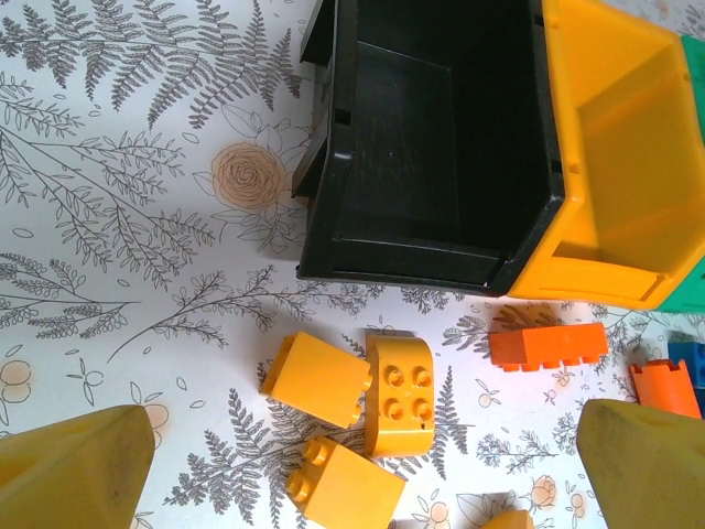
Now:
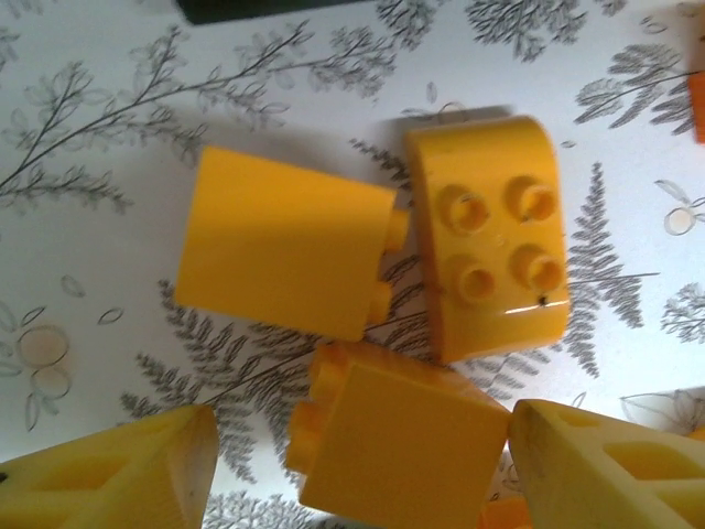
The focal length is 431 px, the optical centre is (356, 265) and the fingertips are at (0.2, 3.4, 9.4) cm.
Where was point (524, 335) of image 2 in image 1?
[413, 447]
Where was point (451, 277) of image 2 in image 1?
[385, 408]
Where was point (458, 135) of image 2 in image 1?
[393, 342]
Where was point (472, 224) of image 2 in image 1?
[397, 384]
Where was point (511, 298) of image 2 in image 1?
[410, 423]
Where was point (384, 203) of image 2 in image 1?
[366, 368]
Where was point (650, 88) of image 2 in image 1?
[473, 335]
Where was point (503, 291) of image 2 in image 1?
[407, 419]
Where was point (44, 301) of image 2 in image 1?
[163, 389]
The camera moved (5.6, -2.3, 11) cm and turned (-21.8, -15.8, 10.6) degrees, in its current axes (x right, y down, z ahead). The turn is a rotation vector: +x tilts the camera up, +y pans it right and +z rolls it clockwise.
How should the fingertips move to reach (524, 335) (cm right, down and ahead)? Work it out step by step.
In image 1: (413, 447)
Lens distortion: small
Corrected for the turn = (413, 447) rotated by (21.8, 15.8, -10.6) degrees = (551, 256)
Shift in y = 256 - 335 = -79 px
Pixels from centre = 256 - 265 = -9 px
Depth = (focal length * move down - pixels from centre * move ahead) / shift = (431 * (-2.3) - (-9) * 11) / (-79) = (-991.3 - (-99)) / (-79) = -892.3 / (-79) = 11.3 cm
Right of the camera = (x - centre x) * depth / focal length = (524 - 356) * 11.3 / 431 = 4.4 cm
Down from the camera = (y - centre y) * depth / focal length = (335 - 265) * 11.3 / 431 = 1.8 cm
Offset = (right, down, depth) - fingertips = (4.4, 1.8, 11.3) - (0.2, 3.4, 9.4) = (4.2, -1.6, 1.9) cm
Is that point where the fingertips would close? no
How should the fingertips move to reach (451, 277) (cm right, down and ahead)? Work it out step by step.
In image 1: (385, 408)
Lens distortion: small
Corrected for the turn = (385, 408) rotated by (21.8, 15.8, -10.6) degrees = (518, 223)
Shift in x = 518 - 451 = 67 px
Pixels from centre = 518 - 356 = 162 px
Depth = (focal length * move right - pixels from centre * move ahead) / shift = (431 * 5.6 - 162 * 11) / 67 = (2413.6 - 1782) / 67 = 631.6 / 67 = 9.4 cm
Right of the camera = (x - centre x) * depth / focal length = (451 - 356) * 9.4 / 431 = 2.1 cm
Down from the camera = (y - centre y) * depth / focal length = (277 - 265) * 9.4 / 431 = 0.3 cm
Offset = (right, down, depth) - fingertips = (2.1, 0.3, 9.4) - (0.2, 3.4, 9.4) = (1.9, -3.1, 0.0) cm
Is that point where the fingertips would close? no
